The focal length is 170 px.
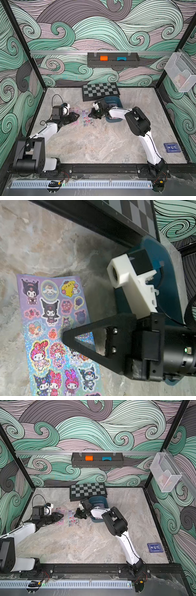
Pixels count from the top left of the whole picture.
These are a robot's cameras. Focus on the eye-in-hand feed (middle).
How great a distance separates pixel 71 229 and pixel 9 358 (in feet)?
0.667

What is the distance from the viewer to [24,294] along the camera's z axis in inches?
7.37

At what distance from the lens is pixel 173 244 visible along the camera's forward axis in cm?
83.7

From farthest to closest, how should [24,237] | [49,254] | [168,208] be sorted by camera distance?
[168,208], [49,254], [24,237]

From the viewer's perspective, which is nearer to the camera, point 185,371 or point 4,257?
point 4,257

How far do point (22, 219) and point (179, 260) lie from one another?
27.66 inches

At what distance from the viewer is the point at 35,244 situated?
0.216 metres

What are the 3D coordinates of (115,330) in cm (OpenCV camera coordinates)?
(2.0, 3.8, 21.5)

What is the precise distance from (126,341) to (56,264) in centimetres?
13.2

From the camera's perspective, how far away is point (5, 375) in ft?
0.490

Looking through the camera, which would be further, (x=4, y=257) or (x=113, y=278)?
(x=113, y=278)

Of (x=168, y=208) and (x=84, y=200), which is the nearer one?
(x=84, y=200)

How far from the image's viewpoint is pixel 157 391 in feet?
1.322

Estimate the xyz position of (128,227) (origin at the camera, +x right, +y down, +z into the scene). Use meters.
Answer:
(0.052, -0.119, 0.354)

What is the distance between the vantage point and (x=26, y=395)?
0.528 ft

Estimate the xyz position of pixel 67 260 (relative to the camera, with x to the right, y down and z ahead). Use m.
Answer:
(-0.047, -0.051, 0.257)

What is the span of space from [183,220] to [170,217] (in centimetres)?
6.2

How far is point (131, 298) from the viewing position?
0.829 feet

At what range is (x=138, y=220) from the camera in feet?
1.301

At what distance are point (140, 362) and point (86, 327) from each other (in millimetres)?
72

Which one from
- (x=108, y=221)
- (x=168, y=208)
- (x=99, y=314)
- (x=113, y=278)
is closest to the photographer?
(x=113, y=278)

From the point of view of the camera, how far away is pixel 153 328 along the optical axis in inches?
7.64

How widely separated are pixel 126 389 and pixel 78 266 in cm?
21.7
